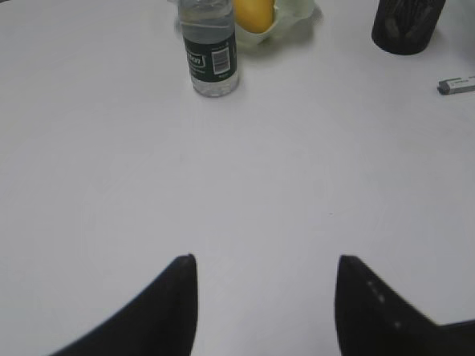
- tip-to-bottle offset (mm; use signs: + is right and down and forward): -56, -80, 322
